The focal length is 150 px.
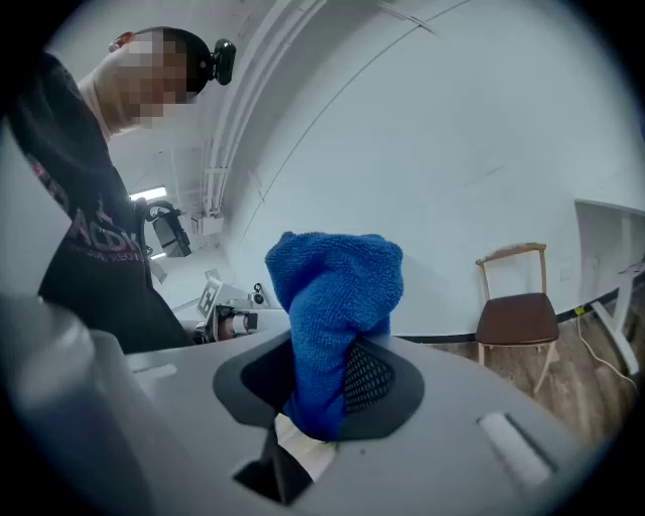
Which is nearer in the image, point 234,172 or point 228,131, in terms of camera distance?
point 228,131

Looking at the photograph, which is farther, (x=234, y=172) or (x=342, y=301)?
(x=234, y=172)

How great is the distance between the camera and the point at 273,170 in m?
1.71

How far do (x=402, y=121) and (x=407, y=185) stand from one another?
42.6 centimetres

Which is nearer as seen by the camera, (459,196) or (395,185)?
(459,196)

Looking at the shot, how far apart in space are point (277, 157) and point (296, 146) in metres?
0.36

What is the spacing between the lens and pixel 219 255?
4799 mm

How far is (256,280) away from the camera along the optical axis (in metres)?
3.33

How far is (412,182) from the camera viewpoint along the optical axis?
826 millimetres

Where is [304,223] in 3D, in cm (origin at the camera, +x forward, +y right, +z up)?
(162.2, -19.0, 33.7)

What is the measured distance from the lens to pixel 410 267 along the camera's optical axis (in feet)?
3.30

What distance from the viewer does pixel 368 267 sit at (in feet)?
0.26

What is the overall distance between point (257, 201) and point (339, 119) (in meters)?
1.68

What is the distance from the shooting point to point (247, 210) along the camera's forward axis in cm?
251.4

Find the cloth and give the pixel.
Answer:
[338, 291]

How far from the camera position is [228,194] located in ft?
9.69

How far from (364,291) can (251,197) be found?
267.7cm

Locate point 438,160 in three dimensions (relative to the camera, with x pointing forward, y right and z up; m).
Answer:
(0.673, 0.677, 0.544)
